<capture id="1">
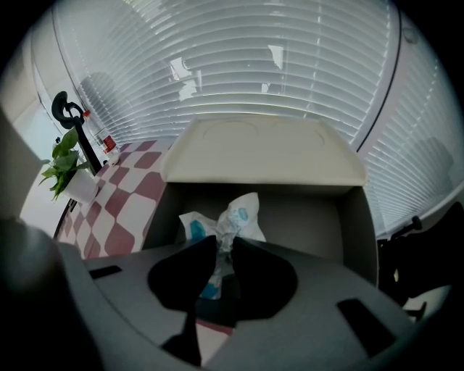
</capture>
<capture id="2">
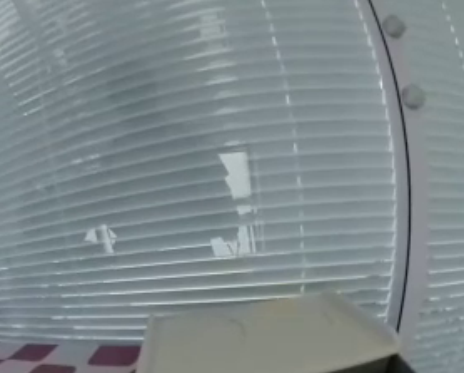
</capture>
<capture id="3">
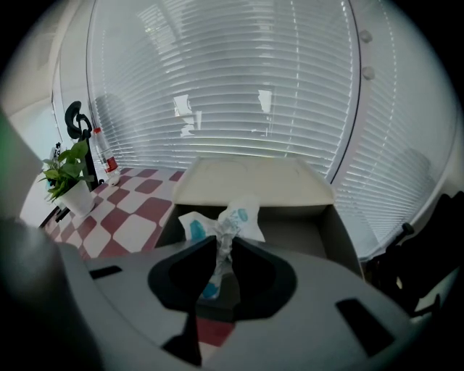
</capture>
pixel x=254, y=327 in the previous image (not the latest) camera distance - 10.0 inches
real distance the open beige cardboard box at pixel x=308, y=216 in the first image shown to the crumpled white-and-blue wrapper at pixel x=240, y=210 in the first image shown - 4.1 inches
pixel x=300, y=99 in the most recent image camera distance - 7.4 inches
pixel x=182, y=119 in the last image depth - 11.2 inches
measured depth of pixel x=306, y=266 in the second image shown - 14.7 inches
